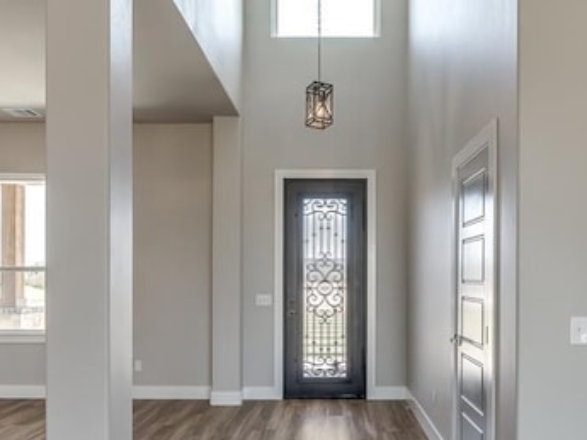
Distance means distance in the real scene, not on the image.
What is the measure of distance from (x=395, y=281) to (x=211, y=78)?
2.88 m

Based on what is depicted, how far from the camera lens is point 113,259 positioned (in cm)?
255

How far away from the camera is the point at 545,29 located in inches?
100

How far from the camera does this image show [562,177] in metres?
2.47

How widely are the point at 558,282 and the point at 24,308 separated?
5.79 metres

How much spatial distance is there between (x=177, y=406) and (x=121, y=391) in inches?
132

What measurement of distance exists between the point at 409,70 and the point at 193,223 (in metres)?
2.91

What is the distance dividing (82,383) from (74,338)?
0.64 feet

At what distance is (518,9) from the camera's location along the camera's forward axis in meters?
2.58

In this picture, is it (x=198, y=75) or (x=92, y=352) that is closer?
(x=92, y=352)

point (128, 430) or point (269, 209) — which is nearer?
point (128, 430)

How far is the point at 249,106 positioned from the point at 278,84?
16.1 inches

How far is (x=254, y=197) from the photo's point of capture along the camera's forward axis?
20.8 feet

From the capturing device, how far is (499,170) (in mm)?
2813

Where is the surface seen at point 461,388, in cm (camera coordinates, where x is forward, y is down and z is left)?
(355, 111, -111)

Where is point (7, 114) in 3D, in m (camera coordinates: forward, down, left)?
(6.22, -1.07, 2.99)

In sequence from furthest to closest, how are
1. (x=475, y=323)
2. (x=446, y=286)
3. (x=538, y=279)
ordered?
(x=446, y=286) > (x=475, y=323) > (x=538, y=279)

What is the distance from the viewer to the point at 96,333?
8.03 ft

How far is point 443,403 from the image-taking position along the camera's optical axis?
411 cm

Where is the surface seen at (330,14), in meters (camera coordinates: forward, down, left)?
(6.74, -2.32, -0.44)

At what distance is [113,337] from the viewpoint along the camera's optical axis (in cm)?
251

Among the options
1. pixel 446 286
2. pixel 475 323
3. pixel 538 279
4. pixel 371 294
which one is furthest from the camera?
pixel 371 294
